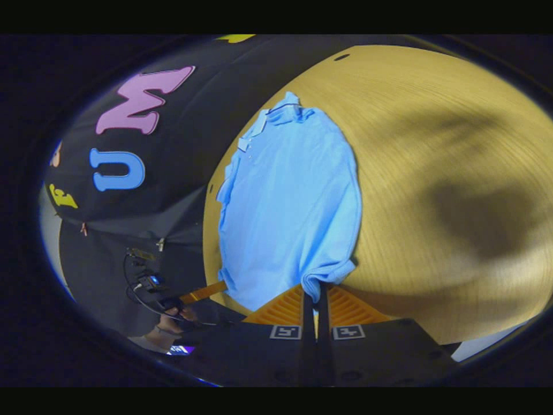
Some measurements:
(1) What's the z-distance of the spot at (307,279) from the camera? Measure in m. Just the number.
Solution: 0.126
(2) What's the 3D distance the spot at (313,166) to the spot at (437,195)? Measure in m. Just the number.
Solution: 0.138
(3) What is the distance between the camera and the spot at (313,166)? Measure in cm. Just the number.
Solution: 19.4
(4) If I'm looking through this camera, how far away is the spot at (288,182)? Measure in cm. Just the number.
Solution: 22.7
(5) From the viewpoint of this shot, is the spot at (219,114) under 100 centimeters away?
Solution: Yes.
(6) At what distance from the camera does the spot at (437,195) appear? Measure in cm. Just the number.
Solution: 8.4
